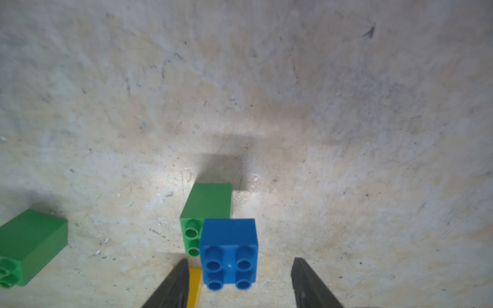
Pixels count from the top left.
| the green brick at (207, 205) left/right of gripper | Left |
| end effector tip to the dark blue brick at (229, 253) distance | 10 mm |
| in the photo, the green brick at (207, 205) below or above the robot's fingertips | Above |
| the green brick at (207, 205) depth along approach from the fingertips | 32 mm |
